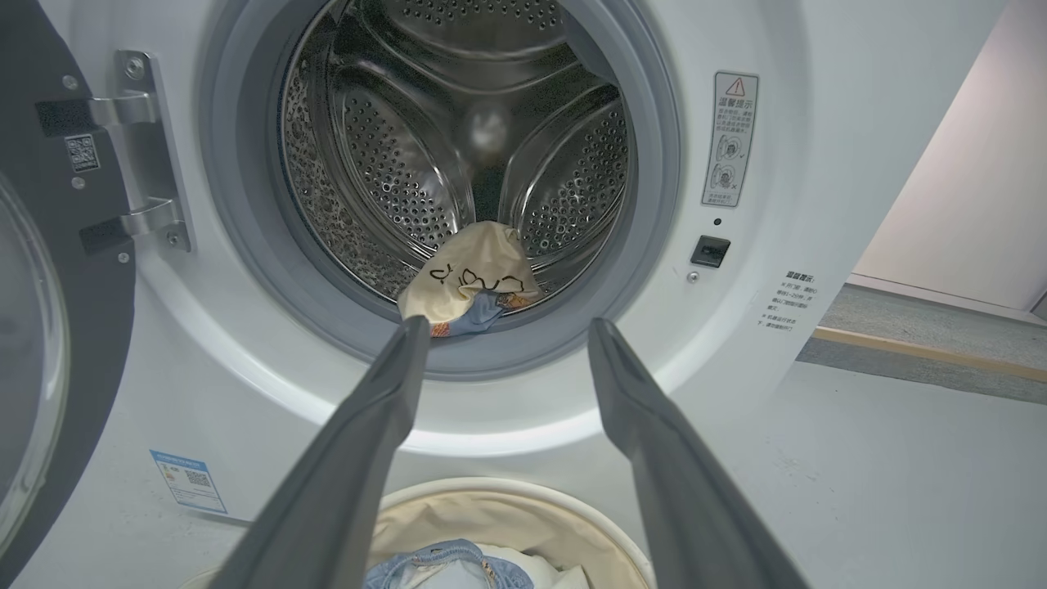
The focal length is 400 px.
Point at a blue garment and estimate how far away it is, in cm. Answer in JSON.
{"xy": [448, 563], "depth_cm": 36.0}
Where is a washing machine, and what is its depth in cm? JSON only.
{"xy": [259, 144], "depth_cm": 29.4}
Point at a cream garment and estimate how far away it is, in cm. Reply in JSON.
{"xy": [478, 263], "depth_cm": 44.5}
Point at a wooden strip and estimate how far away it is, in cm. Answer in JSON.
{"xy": [954, 358], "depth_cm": 107.6}
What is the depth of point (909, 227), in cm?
129.3
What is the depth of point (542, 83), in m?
0.56
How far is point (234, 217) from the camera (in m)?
0.29
